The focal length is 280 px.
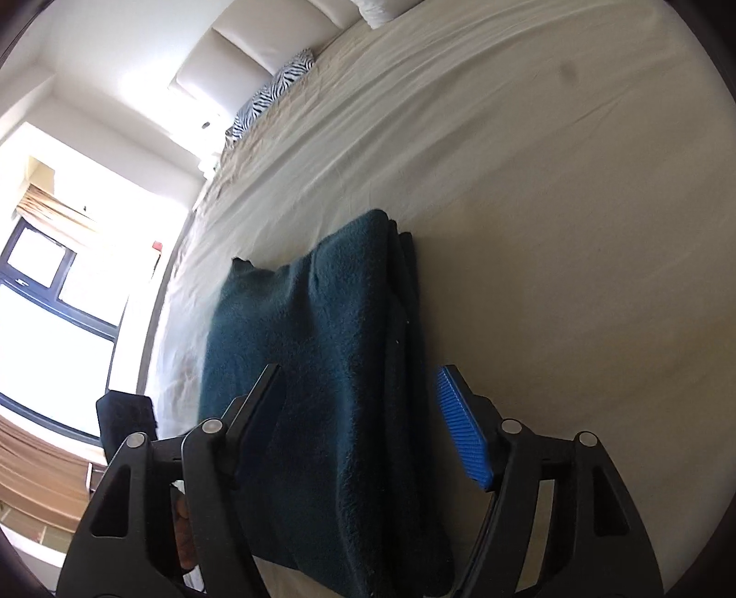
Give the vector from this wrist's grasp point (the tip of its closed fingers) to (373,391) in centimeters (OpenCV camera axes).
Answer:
(0.5, 1.7, 2.6)

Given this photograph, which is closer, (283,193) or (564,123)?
(564,123)

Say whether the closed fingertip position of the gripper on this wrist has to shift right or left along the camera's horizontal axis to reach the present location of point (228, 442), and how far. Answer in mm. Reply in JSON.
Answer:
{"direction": "left", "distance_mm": 39}

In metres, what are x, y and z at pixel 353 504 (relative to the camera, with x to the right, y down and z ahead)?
(-0.005, 0.108, 0.119)

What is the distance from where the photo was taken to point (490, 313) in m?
0.17

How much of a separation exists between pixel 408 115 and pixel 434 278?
0.706ft

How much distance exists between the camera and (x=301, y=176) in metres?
0.41

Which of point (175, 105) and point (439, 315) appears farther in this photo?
point (175, 105)

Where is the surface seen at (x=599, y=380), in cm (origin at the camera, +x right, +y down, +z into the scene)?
(12.9, 4.6, 11.0)

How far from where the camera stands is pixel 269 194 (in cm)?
48.2

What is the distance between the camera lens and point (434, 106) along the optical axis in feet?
0.86

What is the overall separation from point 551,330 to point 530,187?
10.6 cm

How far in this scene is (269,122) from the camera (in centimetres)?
87.6

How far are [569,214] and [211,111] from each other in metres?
2.02

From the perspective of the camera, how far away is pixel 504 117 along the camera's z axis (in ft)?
0.65

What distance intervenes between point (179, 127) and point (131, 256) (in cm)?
134.0

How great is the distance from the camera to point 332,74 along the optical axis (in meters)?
0.65

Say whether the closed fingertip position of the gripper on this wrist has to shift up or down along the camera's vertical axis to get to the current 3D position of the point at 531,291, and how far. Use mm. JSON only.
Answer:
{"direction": "up", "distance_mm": 39}

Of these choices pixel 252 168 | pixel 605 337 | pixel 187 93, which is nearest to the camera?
pixel 605 337

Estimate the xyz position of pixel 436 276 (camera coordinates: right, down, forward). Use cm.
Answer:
(5.5, -1.5, 20.6)

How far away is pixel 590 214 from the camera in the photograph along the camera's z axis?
5.38 inches

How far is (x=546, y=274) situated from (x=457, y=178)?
0.12 m

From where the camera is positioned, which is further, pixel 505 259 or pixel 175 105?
pixel 175 105

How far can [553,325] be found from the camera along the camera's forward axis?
0.457ft

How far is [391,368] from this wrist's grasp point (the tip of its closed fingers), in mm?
37

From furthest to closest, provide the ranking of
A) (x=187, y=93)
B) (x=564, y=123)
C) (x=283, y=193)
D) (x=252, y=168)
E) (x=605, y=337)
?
(x=187, y=93) > (x=252, y=168) > (x=283, y=193) > (x=564, y=123) > (x=605, y=337)

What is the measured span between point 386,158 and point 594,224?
8.79 inches
